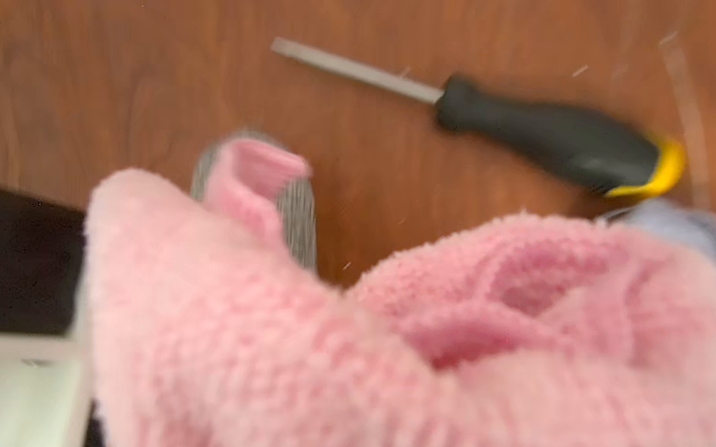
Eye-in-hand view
depth of point (325, 154)
Give it in m. About 0.212 meters
How far away does point (482, 157) sit from the point where this was shot, in m? About 0.202 meters
What depth would a depth sensor at the camera report for point (33, 69), in m? About 0.235 meters
